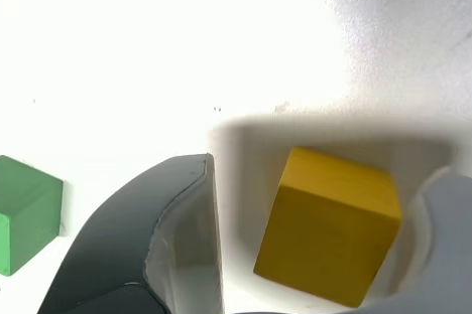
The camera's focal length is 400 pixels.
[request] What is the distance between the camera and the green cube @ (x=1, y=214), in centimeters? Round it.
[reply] 18 cm
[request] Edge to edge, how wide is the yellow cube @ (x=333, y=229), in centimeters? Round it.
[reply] 4 cm
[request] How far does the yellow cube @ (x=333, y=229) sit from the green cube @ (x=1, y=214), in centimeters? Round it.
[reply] 14 cm
